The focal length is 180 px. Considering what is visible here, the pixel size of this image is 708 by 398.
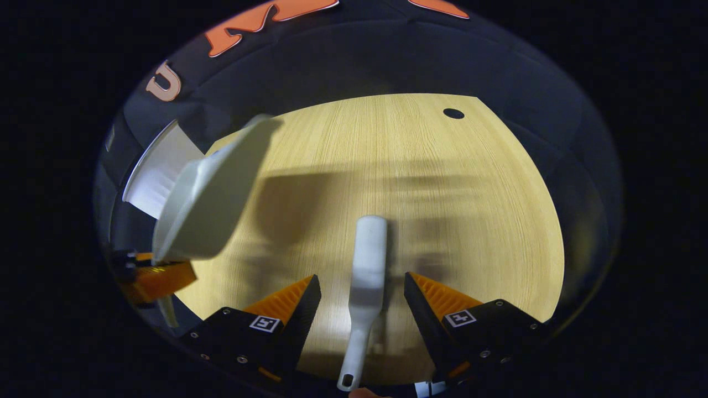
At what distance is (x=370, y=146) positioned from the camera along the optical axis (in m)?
0.344

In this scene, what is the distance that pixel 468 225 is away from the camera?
225 millimetres

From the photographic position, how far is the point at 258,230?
0.292 m

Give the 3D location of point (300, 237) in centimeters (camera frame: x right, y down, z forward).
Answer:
(-8.8, 6.2, 26.9)

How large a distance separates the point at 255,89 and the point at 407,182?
0.581 meters

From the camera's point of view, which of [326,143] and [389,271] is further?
[326,143]

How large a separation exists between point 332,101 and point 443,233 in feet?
1.771

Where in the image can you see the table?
(442,182)

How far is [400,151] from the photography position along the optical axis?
32.2 cm

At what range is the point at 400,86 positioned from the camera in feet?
1.396

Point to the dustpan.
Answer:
(210, 199)

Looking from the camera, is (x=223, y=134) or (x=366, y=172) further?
(x=223, y=134)

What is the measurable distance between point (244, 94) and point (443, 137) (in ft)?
2.083

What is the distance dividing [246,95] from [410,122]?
1.791ft

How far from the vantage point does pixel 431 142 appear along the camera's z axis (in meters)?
0.323

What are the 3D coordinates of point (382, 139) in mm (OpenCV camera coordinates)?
(58, -155, 350)

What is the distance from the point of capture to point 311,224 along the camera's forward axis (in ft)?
0.910

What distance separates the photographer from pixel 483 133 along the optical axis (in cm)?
31.2

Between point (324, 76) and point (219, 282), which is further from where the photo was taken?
point (324, 76)

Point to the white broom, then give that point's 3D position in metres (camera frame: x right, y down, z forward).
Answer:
(368,260), at (0.014, 0.072, 0.188)

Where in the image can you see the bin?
[146,179]
